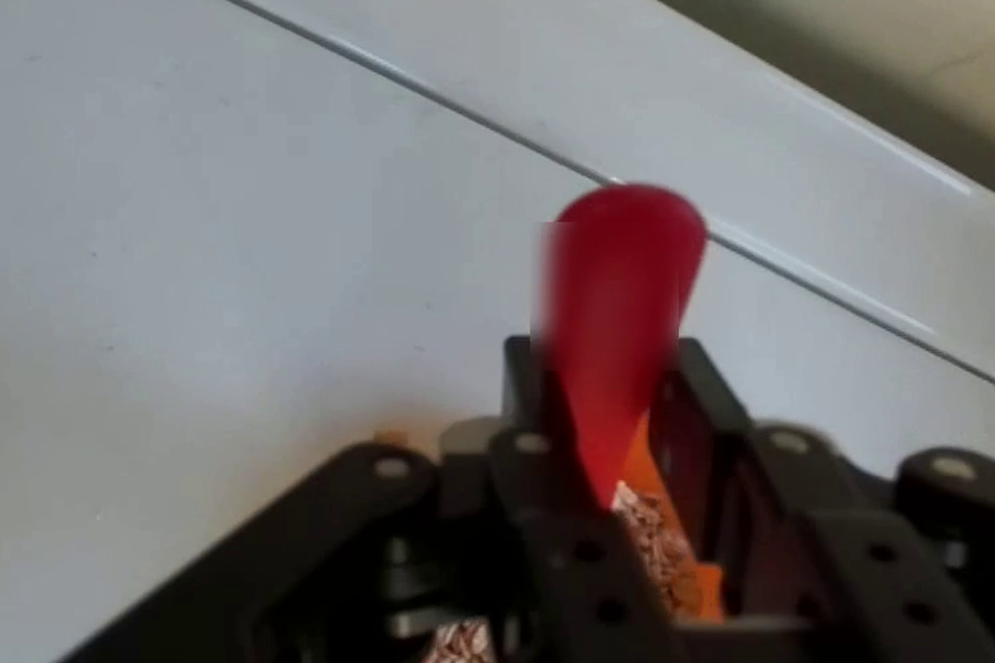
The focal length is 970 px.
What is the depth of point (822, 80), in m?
0.480
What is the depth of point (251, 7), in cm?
29.6
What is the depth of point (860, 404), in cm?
34.0
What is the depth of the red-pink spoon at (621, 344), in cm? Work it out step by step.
True size ≈ 2.2 cm
Endpoints: (543, 322), (671, 359)
Size in the image = √((671 − 543)² + (359 − 322)²) = 133 px
Depth = focal length × true size / size in the image = 970 × 2.2 / 133 = 16.0 cm
